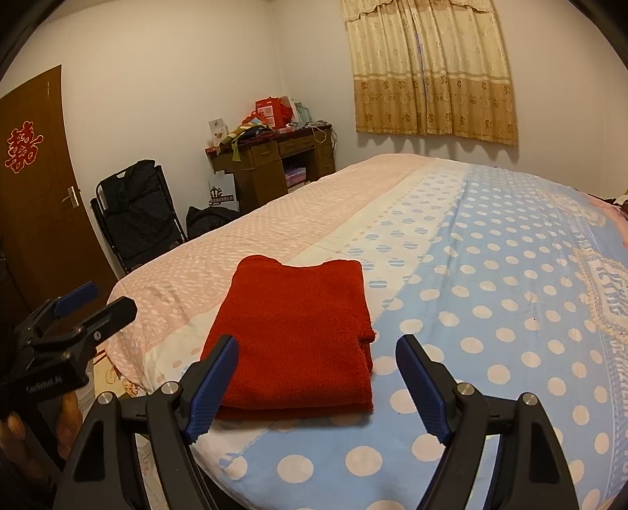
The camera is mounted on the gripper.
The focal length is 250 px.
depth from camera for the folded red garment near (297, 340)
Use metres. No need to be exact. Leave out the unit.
0.22
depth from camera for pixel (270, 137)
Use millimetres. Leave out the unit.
1774
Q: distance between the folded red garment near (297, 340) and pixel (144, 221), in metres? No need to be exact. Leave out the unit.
1.76
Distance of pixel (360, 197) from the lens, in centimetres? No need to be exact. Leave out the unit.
74
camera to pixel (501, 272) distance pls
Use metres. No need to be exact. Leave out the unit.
0.35
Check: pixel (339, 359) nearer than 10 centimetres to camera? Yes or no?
No
